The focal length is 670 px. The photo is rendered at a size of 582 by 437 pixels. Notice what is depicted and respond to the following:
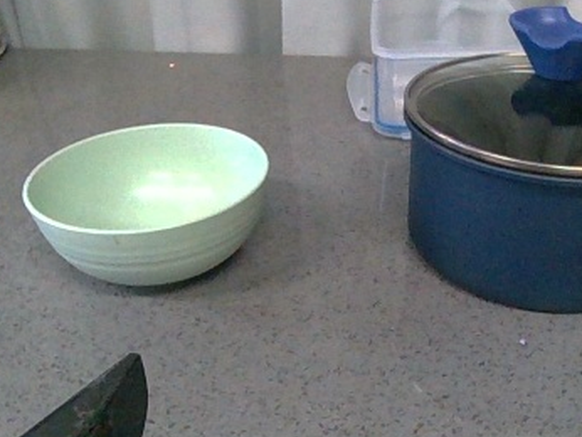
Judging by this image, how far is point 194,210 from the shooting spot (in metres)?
0.437

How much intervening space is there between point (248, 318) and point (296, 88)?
351mm

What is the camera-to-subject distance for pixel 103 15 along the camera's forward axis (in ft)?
2.563

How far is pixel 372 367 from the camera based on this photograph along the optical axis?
1.031 feet

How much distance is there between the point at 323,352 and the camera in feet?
1.069

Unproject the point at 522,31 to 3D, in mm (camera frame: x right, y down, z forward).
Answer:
(119, -97, 335)

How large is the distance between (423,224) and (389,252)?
0.032 meters

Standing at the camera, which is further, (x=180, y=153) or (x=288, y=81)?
(x=288, y=81)

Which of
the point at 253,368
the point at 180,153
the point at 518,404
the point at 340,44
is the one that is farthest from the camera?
the point at 340,44

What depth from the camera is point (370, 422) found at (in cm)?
28.6

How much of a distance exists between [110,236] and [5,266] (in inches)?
4.48

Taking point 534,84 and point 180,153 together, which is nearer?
point 534,84

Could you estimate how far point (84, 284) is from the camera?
38.7 cm

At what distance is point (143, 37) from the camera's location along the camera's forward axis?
782mm

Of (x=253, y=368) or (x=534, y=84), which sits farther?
(x=534, y=84)

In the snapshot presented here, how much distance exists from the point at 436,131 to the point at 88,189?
0.703 ft

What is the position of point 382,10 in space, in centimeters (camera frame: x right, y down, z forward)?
(9.6, -21.7, 69.6)

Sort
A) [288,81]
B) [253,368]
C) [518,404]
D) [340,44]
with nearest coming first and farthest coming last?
[518,404]
[253,368]
[288,81]
[340,44]

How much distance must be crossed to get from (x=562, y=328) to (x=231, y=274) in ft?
0.599

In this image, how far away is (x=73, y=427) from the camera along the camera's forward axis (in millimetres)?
83

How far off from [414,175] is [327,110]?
9.60 inches

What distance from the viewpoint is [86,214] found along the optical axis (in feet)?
1.351

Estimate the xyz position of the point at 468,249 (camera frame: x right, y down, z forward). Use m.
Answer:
(0.093, 0.016, 0.344)
